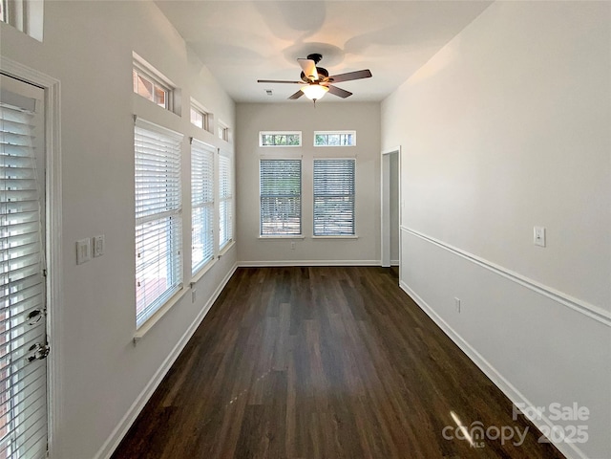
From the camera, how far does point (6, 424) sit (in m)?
1.23

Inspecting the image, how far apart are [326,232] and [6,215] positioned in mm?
5456

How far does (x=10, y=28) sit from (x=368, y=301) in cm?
416

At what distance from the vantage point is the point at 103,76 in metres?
1.83

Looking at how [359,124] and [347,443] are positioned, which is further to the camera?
[359,124]

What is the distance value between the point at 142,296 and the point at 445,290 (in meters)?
2.97

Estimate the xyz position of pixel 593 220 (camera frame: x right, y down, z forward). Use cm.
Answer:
(154, -5, 172)

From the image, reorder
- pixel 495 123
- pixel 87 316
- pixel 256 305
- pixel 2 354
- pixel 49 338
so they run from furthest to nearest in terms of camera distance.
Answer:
pixel 256 305 > pixel 495 123 > pixel 87 316 > pixel 49 338 > pixel 2 354

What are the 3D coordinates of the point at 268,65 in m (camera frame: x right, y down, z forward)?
(-0.46, -2.05, 4.03)

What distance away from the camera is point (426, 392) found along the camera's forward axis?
2.44 meters

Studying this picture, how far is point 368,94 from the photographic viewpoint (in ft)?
18.1

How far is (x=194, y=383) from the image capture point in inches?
99.9

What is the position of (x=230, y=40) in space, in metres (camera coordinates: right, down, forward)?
(-0.77, -1.94, 3.32)

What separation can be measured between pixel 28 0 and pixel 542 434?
139 inches

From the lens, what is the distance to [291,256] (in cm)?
645

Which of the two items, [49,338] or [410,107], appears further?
[410,107]

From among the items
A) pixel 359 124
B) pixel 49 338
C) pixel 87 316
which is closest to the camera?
pixel 49 338

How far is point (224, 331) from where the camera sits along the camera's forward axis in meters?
3.49

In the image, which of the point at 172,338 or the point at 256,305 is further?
the point at 256,305

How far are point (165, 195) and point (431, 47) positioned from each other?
10.5ft

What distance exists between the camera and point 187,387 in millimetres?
2490

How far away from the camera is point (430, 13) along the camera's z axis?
111 inches

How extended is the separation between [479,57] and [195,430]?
3.62 metres
